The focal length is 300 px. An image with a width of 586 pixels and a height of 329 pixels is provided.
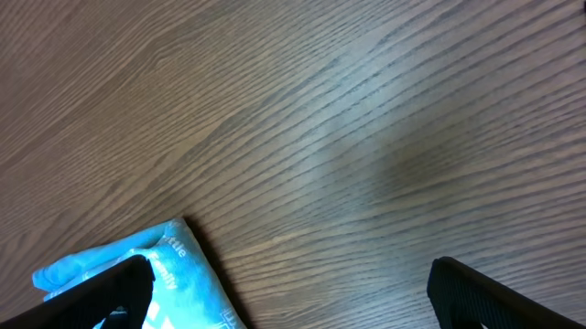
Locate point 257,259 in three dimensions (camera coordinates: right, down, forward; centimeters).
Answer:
(-3.2, 9.3, 28.9)

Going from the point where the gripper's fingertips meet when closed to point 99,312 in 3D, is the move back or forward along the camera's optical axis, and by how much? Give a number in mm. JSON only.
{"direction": "back", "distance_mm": 25}

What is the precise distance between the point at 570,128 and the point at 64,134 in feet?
1.553

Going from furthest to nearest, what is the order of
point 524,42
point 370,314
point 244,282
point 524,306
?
point 244,282, point 370,314, point 524,42, point 524,306

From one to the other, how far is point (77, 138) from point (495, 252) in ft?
1.399

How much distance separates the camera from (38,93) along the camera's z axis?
342 mm

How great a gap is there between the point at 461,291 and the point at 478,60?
0.627ft

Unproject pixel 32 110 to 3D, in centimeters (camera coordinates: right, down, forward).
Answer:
(-30.7, -6.4, 35.0)

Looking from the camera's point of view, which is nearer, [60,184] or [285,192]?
[285,192]

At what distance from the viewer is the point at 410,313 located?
0.252m

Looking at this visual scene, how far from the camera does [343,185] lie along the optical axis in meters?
0.253

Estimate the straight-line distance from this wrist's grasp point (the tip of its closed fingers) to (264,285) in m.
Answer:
0.216

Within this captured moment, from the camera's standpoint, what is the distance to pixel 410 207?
0.239 m

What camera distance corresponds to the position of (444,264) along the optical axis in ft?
0.285

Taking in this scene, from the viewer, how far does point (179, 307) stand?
27.1 cm

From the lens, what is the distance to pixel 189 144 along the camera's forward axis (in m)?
0.292

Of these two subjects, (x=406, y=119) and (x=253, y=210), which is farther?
(x=253, y=210)

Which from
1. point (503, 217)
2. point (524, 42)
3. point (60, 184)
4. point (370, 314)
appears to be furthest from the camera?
point (60, 184)

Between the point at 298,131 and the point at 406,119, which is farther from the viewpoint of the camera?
the point at 298,131

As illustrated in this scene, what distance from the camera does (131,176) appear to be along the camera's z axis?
0.321 metres

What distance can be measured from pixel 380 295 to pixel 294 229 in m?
0.094

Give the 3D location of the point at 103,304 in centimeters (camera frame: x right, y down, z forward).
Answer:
(-4.5, 3.4, 7.1)

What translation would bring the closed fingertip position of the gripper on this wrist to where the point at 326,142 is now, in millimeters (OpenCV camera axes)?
(31, -53, 157)

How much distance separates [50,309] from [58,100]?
1.195 ft

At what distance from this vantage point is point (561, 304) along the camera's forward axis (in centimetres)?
21.8

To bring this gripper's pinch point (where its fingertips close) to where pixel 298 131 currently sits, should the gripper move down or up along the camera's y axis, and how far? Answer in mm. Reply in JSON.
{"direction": "up", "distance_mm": 63}

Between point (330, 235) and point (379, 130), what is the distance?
0.100 metres
